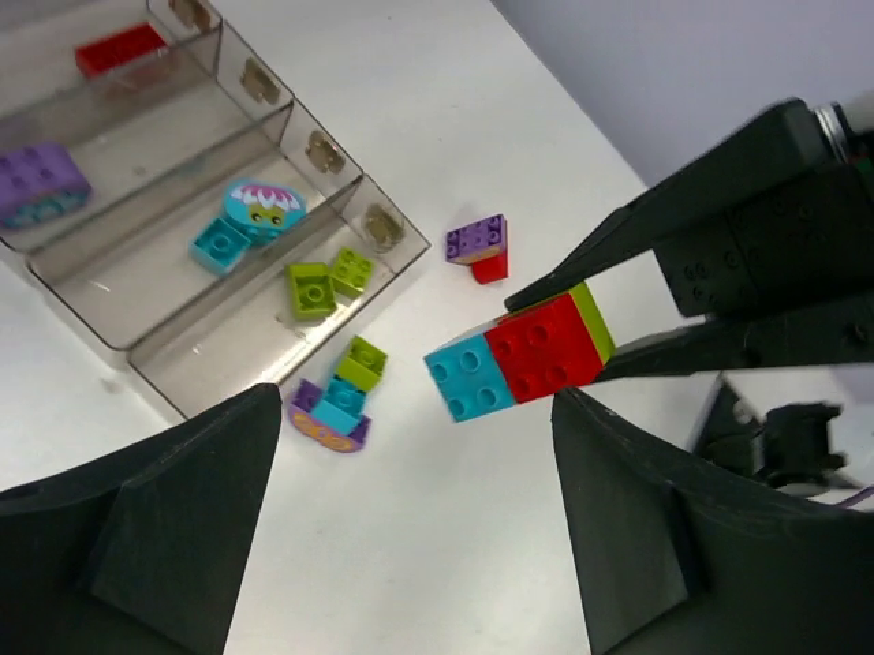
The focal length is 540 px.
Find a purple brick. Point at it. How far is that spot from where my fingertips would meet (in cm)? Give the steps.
Where the fingertips would meet: pixel (412, 397), depth ≈ 14.9 cm
Purple brick: pixel (33, 178), depth ≈ 33.7 cm
Ahead = object depth - fingertip depth = 33.7 - 14.9 = 18.8 cm
Right of the fingertips ≈ -24.9 cm
Down from the fingertips ≈ -11.8 cm
Straight-line distance = sqrt(ahead^2 + right^2 + down^2) = sqrt(18.8^2 + (-24.9)^2 + (-11.8)^2) = 33.4 cm
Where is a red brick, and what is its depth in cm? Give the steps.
Position in the image: (120, 48)
Opposite edges: (77, 65), (156, 34)
Size in pixels = sqrt((156 - 77)^2 + (65 - 34)^2) = 85 px
Real size ≈ 6.4 cm
Distance from the camera = focal length * real size / size in pixels = 540 * 6.4 / 85 = 40.7 cm
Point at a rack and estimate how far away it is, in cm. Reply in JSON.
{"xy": [205, 369], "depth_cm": 39.0}
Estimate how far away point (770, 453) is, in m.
0.532
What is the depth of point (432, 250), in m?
0.514
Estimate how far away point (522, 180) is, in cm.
59.7
